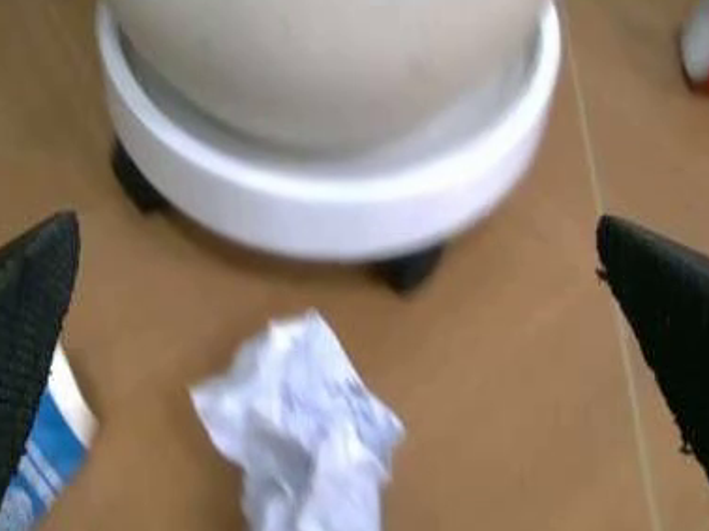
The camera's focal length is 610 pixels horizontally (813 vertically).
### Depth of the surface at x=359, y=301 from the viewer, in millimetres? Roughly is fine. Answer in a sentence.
It's about 497 mm away.

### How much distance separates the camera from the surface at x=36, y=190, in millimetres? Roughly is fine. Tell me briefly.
Roughly 519 mm from the viewpoint.

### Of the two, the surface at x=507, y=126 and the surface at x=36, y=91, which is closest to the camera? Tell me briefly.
Should be the surface at x=507, y=126.

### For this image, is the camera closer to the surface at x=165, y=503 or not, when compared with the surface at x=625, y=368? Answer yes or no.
yes

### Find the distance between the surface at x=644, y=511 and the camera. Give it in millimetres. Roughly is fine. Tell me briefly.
448 mm or so.

